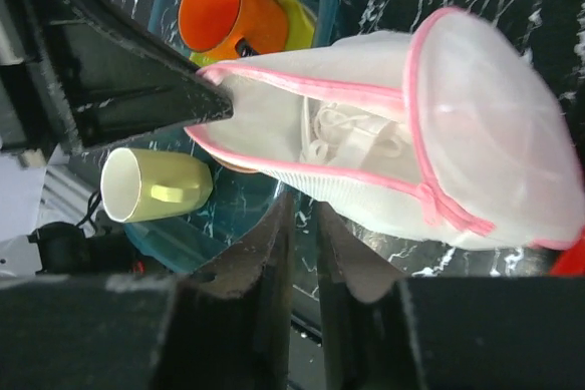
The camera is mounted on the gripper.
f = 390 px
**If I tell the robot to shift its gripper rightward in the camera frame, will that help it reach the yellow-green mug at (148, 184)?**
no

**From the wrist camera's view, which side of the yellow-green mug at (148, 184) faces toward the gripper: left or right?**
right

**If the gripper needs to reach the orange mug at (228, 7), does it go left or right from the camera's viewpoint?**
left

